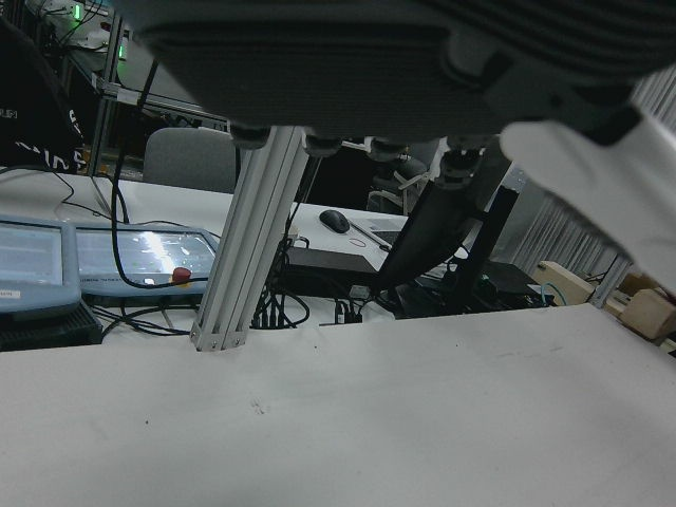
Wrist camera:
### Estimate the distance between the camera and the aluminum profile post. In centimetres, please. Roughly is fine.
About 52 centimetres

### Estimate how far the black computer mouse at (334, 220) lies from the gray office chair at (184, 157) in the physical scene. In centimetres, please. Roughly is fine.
About 45 centimetres

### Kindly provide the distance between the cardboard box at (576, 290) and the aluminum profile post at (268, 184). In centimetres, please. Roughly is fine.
About 129 centimetres

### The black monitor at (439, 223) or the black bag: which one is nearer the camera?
The black monitor

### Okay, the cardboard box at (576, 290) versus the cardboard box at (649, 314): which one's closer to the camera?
The cardboard box at (649, 314)

